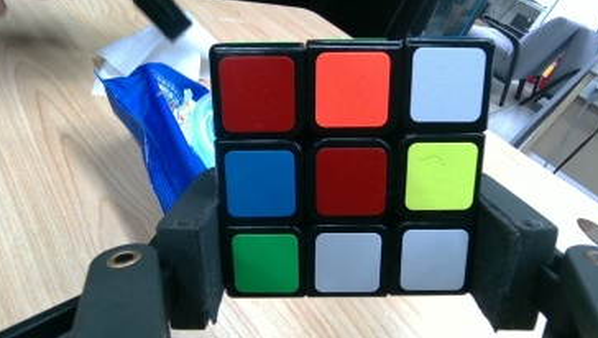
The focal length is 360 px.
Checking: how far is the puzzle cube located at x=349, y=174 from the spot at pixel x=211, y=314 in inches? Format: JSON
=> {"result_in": 1.7}
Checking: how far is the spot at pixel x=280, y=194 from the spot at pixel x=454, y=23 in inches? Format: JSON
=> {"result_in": 81.5}
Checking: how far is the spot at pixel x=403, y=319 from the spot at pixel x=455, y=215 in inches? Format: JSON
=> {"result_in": 5.6}
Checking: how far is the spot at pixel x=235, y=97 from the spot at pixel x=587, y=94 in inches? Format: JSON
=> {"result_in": 63.2}
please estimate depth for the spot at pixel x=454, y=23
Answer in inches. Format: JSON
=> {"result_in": 71.8}
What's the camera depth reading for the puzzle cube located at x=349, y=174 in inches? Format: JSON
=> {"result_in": 3.1}
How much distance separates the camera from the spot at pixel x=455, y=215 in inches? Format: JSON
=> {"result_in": 3.1}
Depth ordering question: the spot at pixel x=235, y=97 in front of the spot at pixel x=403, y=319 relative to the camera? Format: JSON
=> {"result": true}
